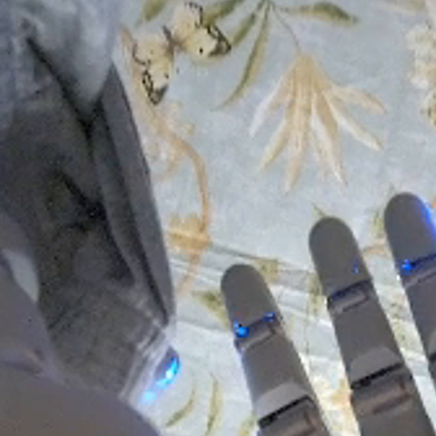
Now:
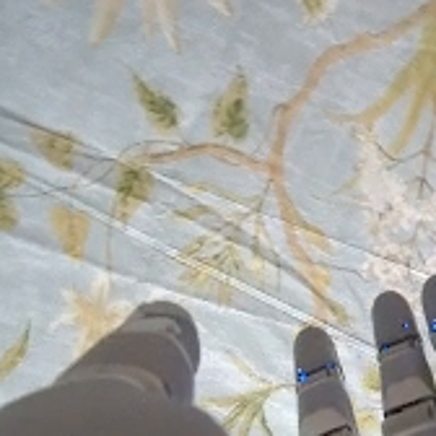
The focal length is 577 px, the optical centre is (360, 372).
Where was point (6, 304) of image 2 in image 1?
[240, 388]
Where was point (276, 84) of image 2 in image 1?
[420, 189]
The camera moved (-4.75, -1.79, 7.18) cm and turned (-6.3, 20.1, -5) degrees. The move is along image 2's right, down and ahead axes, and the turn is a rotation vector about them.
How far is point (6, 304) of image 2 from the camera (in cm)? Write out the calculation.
Same point in image 1: (240, 388)
Lens distortion: small, but non-square pixels can throw off triangulation
Estimated depth ≈ 43.3 cm
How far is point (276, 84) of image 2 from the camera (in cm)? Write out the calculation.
Same point in image 1: (420, 189)
Lens distortion: small, but non-square pixels can throw off triangulation
Estimated depth ≈ 40.7 cm
